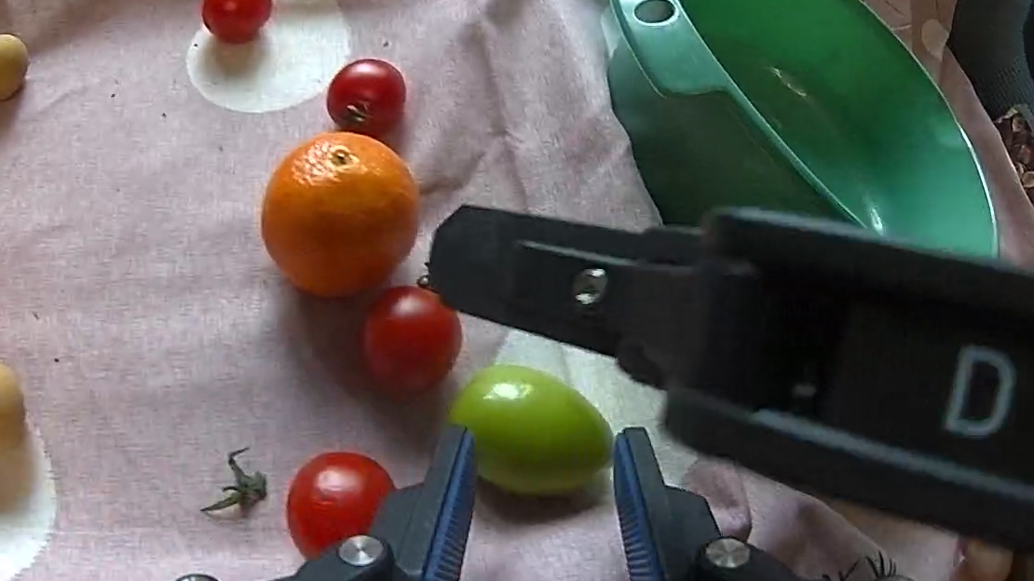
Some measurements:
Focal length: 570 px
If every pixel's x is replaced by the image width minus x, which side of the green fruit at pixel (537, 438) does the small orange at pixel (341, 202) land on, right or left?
right
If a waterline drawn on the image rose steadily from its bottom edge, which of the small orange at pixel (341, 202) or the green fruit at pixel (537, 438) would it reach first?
the green fruit
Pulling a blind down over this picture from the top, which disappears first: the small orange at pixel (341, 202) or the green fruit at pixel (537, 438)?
the small orange
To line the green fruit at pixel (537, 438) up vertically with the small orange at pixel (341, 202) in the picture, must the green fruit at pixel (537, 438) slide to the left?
yes
